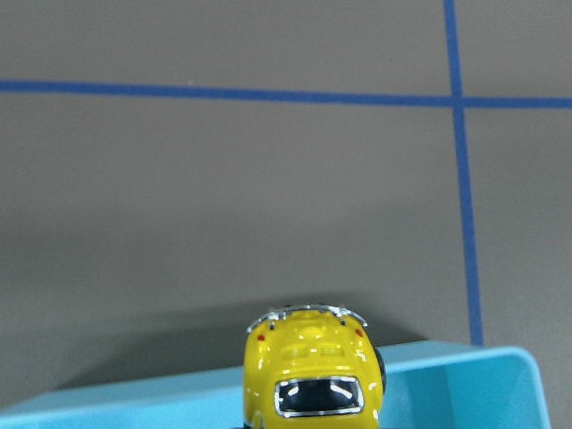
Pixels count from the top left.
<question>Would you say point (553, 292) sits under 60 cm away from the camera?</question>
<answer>yes</answer>
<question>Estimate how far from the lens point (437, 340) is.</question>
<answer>Looks like 36.3 cm.</answer>
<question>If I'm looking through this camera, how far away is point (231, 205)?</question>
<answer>Somewhere near 36.2 cm.</answer>
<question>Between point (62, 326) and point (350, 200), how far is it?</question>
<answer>Roughly 24.1 cm.</answer>
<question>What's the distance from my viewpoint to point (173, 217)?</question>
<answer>Looks like 35.7 cm.</answer>
